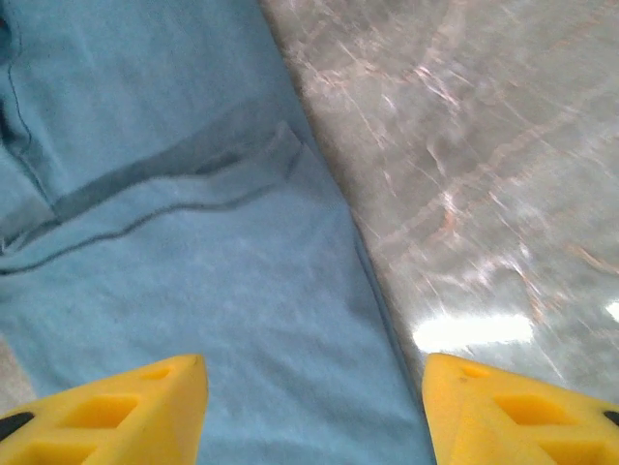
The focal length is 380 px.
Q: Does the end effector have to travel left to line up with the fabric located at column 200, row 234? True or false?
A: true
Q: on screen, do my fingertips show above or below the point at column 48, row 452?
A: above
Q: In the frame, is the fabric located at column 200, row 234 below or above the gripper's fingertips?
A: above
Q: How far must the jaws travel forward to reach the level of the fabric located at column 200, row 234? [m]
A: 0.077
